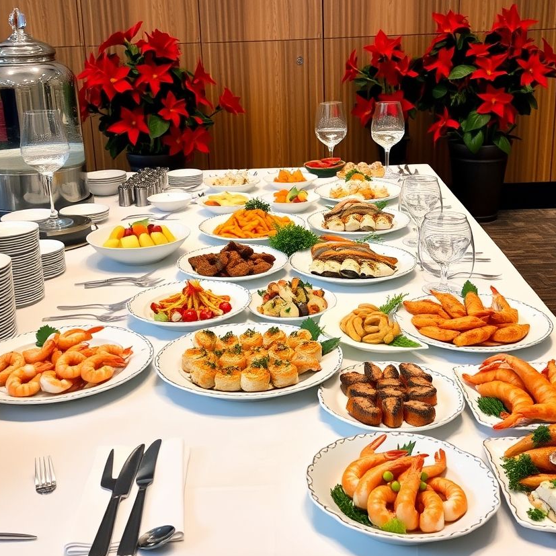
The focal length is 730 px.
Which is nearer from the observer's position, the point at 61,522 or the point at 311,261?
the point at 61,522

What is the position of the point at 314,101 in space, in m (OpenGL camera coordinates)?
(0.26, 1.23, -5.09)

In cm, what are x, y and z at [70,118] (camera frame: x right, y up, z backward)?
(-71, 55, -249)

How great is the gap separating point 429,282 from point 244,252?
46 cm

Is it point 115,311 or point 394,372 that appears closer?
point 394,372

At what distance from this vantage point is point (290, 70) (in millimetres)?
5014

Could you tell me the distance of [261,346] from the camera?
4.28ft

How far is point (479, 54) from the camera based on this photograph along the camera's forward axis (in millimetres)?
4441

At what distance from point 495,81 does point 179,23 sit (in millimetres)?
2108

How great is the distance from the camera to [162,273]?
1.88m

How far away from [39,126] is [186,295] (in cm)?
77

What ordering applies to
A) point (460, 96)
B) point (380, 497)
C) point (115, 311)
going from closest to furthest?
point (380, 497)
point (115, 311)
point (460, 96)

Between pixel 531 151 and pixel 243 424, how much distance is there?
4711mm

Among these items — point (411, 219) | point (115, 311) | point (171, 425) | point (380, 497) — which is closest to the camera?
point (380, 497)

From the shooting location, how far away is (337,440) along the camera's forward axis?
103cm

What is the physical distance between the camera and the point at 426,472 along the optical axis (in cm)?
93

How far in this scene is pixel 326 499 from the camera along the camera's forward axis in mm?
909

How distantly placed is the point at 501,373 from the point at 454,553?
383 millimetres

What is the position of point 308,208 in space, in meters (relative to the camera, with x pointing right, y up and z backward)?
(0.11, 0.24, -2.53)

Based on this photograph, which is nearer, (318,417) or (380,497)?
(380,497)

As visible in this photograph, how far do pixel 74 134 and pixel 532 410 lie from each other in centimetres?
190

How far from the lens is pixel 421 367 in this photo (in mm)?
1217

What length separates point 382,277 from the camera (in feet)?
5.59
